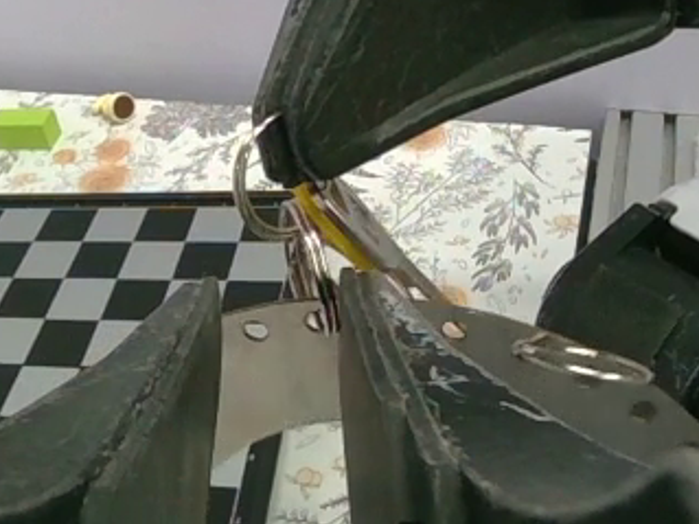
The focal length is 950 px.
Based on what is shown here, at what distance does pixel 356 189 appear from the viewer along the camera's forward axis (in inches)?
26.08

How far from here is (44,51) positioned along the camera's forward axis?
803 mm

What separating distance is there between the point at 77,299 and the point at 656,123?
0.42m

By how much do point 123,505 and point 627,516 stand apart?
1.81 inches

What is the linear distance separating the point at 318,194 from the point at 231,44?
63.5 cm

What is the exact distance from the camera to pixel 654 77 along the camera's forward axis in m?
0.68

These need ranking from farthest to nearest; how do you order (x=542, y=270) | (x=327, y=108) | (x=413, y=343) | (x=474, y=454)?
1. (x=542, y=270)
2. (x=327, y=108)
3. (x=413, y=343)
4. (x=474, y=454)

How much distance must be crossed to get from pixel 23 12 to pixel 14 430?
777mm

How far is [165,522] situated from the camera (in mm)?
95

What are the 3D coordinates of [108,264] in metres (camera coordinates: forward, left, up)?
(0.596, 0.154, -0.001)

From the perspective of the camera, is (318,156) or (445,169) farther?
(445,169)

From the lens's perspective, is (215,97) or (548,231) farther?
(215,97)

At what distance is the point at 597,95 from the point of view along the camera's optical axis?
2.289 feet

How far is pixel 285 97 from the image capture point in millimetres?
134

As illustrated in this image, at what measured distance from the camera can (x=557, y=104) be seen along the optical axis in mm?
708

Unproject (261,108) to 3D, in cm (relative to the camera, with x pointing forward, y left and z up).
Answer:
(13.7, 1.3, 2.3)

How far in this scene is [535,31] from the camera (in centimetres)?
16.4

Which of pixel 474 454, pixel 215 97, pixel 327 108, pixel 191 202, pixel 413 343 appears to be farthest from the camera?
pixel 215 97

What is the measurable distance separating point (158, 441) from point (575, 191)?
0.58 metres

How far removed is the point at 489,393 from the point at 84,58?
768 millimetres

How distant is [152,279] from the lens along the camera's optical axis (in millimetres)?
580

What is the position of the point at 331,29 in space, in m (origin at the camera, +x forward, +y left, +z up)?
(0.134, 0.003, 0.034)

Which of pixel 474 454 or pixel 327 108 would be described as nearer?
pixel 474 454
